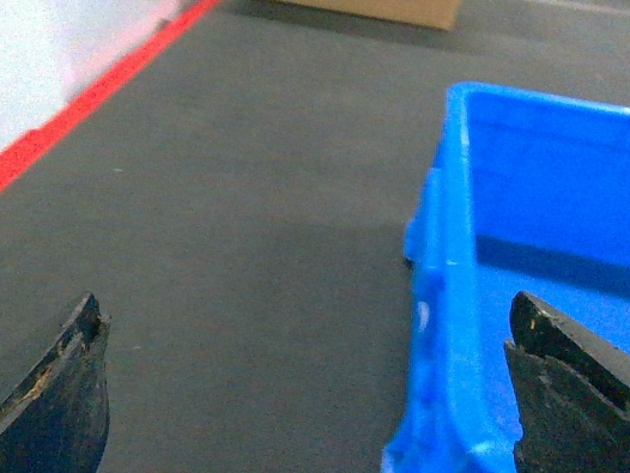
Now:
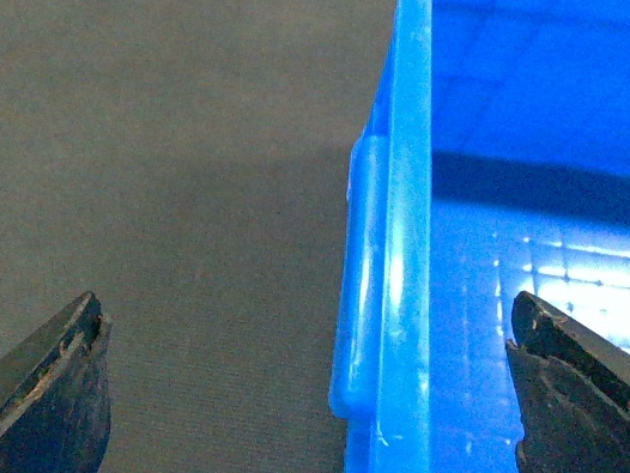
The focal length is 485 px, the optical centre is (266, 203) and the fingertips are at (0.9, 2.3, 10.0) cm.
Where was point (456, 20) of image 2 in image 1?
[481, 132]
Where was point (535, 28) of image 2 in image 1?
[529, 140]
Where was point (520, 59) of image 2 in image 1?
[521, 161]
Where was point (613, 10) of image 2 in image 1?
[577, 131]
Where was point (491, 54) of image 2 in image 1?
[503, 156]
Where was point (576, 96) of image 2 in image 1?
[560, 191]
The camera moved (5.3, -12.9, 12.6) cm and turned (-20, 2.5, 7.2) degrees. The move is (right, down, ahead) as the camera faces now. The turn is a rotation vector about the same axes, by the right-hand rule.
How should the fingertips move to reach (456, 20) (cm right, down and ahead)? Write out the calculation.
Match in image 1: (481, 132)
Lens distortion: small
Without the rotation = (481, 132) rotated by (20, -2.5, -7.2) degrees = (460, -85)
Shift in y = -85 − 20 = -105 px
Pixels from centre = -85 − 203 = -288 px
Depth = (focal length × move down − pixels from centre × move ahead) ÷ shift = (485 × (-12.9) − (-288) × 12.6) ÷ (-105) = (-6256.5 − (-3628.8)) ÷ (-105) = -2627.7 ÷ (-105) = 25.0 cm
Right of the camera = (x − centre x) × depth ÷ focal length = (456 − 266) × 25.0 ÷ 485 = 9.8 cm
Down from the camera = (y − centre y) × depth ÷ focal length = (20 − 203) × 25.0 ÷ 485 = -9.4 cm
From the fingertips = (right, down, depth) − fingertips = (9.8, -9.4, 25.0) − (0.9, 2.3, 10.0) = (8.9, -11.7, 15.0) cm
Is that point where the fingertips would close? no
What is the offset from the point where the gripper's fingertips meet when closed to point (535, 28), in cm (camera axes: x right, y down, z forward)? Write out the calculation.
Match in image 1: (529, 140)
Lens distortion: small
Without the rotation = (529, 140) rotated by (20, -2.5, -7.2) degrees = (511, -81)
Shift in y = -81 − 28 = -109 px
Pixels from centre = -81 − 203 = -284 px
Depth = (focal length × move down − pixels from centre × move ahead) ÷ shift = (485 × (-12.9) − (-284) × 12.6) ÷ (-109) = (-6256.5 − (-3578.4)) ÷ (-109) = -2678.1 ÷ (-109) = 24.6 cm
Right of the camera ≈ 13.8 cm
Down from the camera ≈ -9.0 cm
From the fingertips = (right, down, depth) − fingertips = (13.8, -9.0, 24.6) − (0.9, 2.3, 10.0) = (12.9, -11.3, 14.6) cm
Is that point where the fingertips would close? no
